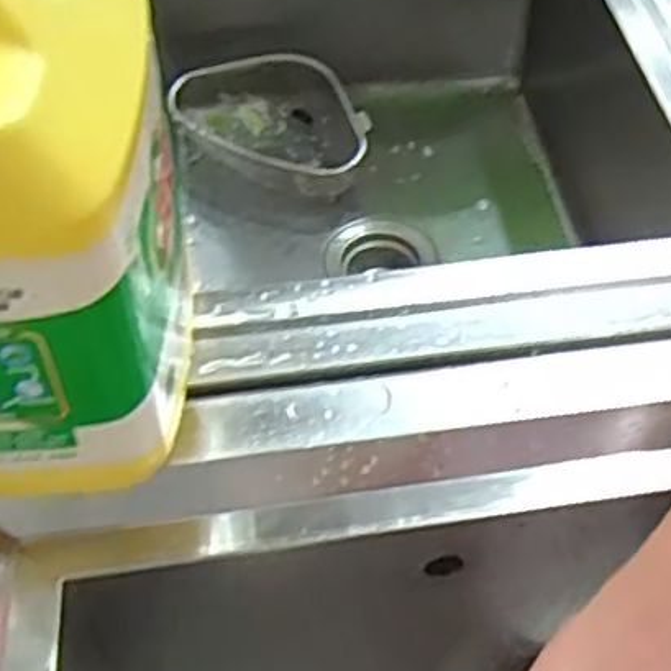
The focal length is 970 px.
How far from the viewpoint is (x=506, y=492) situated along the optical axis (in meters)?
0.526

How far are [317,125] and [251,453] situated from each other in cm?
61.8

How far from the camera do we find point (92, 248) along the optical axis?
38.1 cm

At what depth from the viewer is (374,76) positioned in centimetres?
114.0

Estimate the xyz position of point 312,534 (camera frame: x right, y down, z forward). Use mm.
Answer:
(-11, 105, 516)

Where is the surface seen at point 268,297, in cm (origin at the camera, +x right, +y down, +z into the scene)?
(-4.1, -2.3, 60.9)

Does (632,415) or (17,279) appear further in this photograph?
(632,415)

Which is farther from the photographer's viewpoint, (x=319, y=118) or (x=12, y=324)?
(x=319, y=118)

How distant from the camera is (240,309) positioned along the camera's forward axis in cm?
59.7

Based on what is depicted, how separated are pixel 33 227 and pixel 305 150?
733 mm

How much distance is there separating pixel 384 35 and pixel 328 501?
740mm

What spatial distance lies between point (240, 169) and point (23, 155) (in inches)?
26.94

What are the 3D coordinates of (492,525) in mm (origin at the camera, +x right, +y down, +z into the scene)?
(86, 104, 526)

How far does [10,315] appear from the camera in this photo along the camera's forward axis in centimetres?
39.7

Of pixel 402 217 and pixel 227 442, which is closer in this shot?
pixel 227 442

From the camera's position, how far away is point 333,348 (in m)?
0.572

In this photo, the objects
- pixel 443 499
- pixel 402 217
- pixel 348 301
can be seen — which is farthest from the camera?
pixel 402 217

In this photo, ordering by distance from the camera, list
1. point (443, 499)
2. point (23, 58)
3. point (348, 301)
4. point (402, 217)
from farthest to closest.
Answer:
point (402, 217) → point (348, 301) → point (443, 499) → point (23, 58)

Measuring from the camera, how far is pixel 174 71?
1021 mm

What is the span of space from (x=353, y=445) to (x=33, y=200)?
23.3 cm

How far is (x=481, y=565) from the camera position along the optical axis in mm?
559

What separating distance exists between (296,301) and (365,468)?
0.411ft

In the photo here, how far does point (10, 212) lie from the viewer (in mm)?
362
